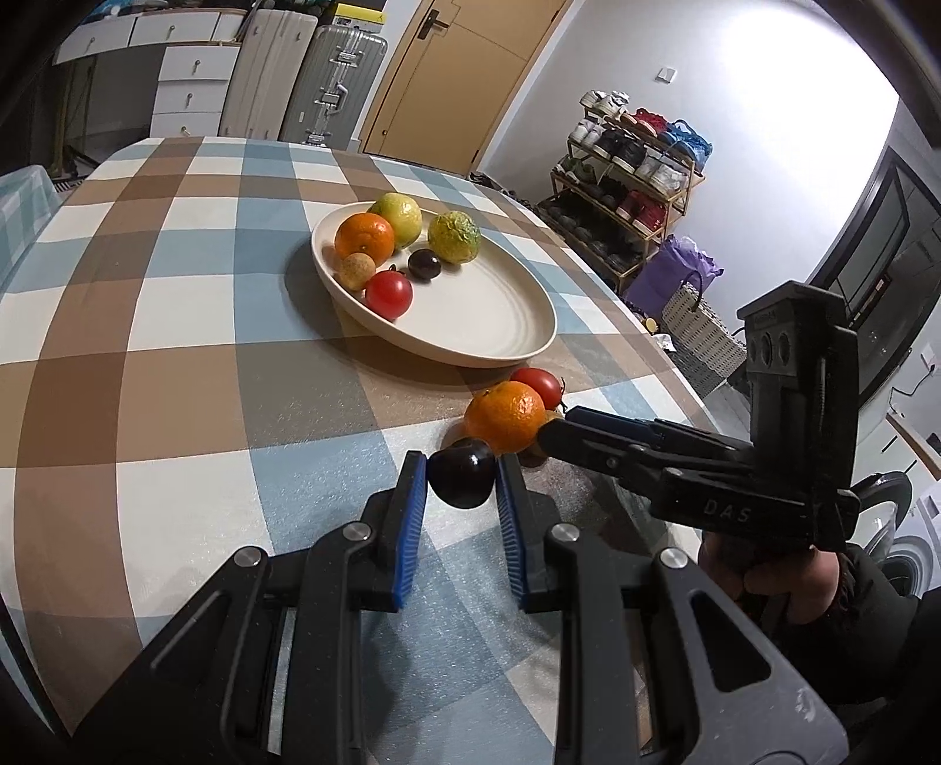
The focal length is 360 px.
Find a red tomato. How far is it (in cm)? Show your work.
Location: (387, 290)
Edges: (370, 279), (408, 308)
Apparent size = sqrt((408 - 370)**2 + (308 - 279)**2) = 48 px
Actual size ~ 3.0 cm
Distance = focal length * actual size / apparent size = 360 * 3.0 / 48 = 22.5 cm
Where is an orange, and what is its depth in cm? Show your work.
Location: (507, 415)
Edges: (476, 396), (535, 435)
Apparent size = sqrt((535 - 476)**2 + (435 - 396)**2) = 71 px
Actual size ~ 3.5 cm
Distance = focal length * actual size / apparent size = 360 * 3.5 / 71 = 17.7 cm
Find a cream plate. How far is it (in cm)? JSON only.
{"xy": [485, 312], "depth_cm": 29.0}
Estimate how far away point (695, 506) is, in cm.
10.7
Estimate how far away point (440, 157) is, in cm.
239.0
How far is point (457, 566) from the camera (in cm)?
14.2
